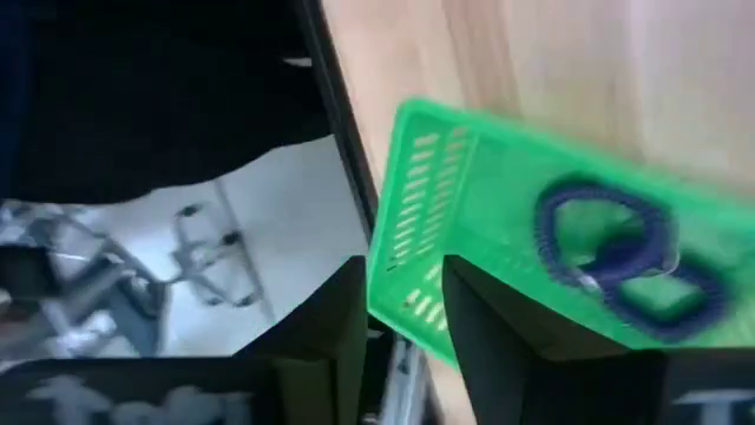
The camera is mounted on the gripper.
(1) In the camera image, which side of the gripper is the purple keychain at 630,255 on: left or right?
Solution: Right.
(2) If the robot picked up the green tray at 473,165, would it need to carry it left or right to reach the purple keychain at 630,255?
Solution: Right.
(3) From what you can see on screen, is the purple keychain at 630,255 up or down from the green tray at 473,165?
Solution: Down.
(4) i'm wondering: would 60 mm forward take the fingertips past the purple keychain at 630,255? Yes or no?
Solution: Yes.
(5) do the fingertips overshoot the green tray at 473,165 when the gripper goes 70 mm forward? Yes or no?
Solution: No.
